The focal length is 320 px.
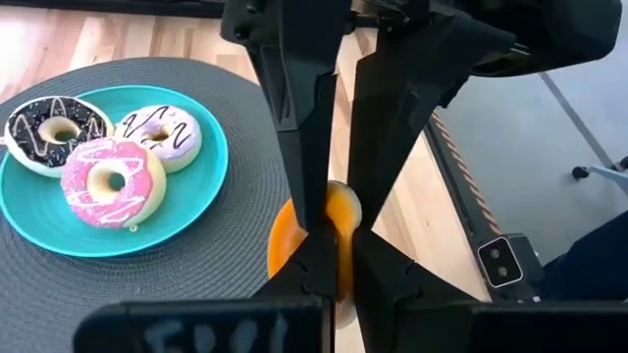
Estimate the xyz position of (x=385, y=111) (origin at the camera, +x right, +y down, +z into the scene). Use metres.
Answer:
(0.028, -0.028, 0.129)

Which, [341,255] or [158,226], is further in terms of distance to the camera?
[158,226]

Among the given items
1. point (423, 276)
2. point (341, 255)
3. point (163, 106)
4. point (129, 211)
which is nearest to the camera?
point (423, 276)

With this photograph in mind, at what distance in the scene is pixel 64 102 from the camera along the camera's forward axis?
32.6cm

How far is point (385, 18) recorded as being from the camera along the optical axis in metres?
0.122

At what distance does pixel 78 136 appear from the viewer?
0.321m

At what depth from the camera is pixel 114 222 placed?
0.960ft

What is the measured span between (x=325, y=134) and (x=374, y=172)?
3.4 cm

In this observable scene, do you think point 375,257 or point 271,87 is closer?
point 375,257

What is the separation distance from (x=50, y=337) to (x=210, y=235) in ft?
0.525

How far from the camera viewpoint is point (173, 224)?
32.8cm

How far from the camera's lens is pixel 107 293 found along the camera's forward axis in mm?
307

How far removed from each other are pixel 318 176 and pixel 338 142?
348 millimetres

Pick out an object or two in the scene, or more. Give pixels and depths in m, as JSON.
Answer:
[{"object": "orange donut", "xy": [338, 212], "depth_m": 0.111}, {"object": "teal plate", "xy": [212, 196], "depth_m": 0.332}]

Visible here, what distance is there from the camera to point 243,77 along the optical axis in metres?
0.497

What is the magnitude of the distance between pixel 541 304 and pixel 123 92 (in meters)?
0.462

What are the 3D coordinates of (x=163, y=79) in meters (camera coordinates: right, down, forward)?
(-0.226, -0.147, 0.465)

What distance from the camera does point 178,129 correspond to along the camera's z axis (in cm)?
34.8
